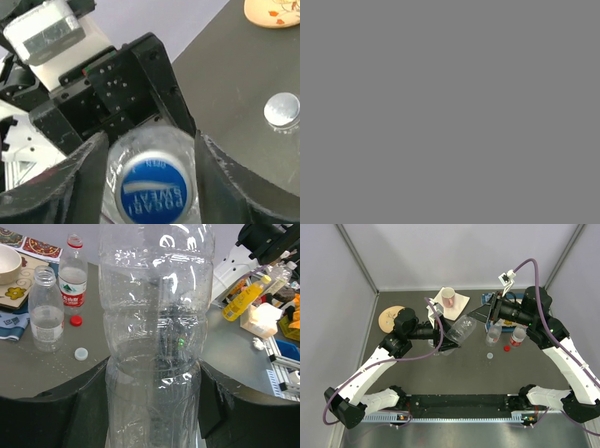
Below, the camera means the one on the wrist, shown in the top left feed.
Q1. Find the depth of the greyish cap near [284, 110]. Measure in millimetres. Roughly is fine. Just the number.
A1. 444

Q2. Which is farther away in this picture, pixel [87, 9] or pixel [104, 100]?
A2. pixel [104, 100]

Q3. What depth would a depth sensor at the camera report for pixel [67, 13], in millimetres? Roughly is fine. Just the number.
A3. 192

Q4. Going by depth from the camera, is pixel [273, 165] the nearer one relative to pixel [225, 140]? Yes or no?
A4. yes

